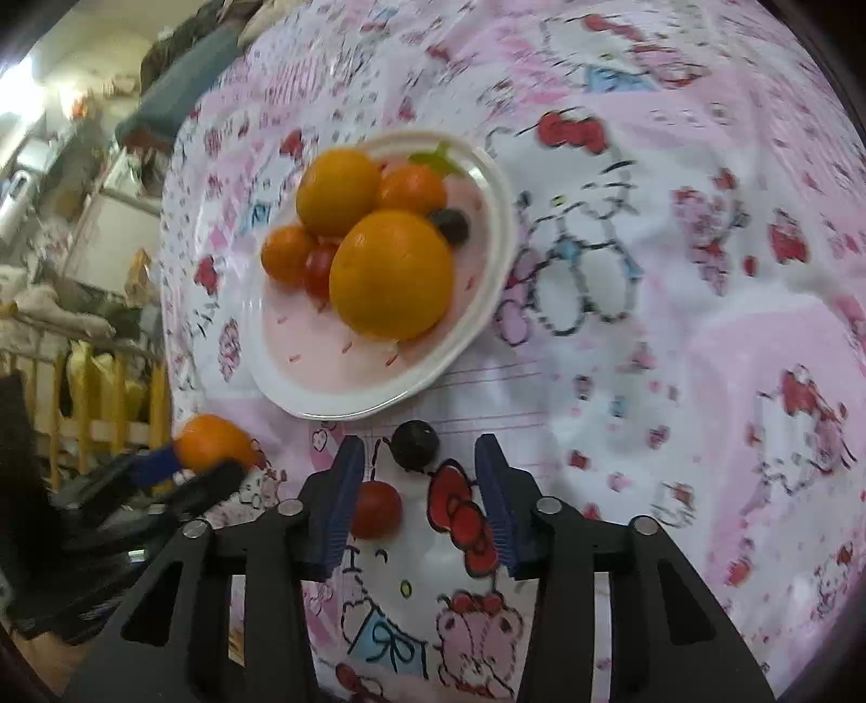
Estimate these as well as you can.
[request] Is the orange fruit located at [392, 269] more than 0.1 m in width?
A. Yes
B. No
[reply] B. No
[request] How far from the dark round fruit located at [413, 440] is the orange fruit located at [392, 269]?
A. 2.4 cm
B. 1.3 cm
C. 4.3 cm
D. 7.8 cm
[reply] D. 7.8 cm
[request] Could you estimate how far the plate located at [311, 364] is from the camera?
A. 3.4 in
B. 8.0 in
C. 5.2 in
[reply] B. 8.0 in
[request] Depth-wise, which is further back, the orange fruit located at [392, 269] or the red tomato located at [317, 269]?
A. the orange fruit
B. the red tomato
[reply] B. the red tomato
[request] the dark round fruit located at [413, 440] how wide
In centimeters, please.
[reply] 2.3 cm.
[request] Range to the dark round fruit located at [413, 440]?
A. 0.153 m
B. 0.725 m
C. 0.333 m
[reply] A. 0.153 m
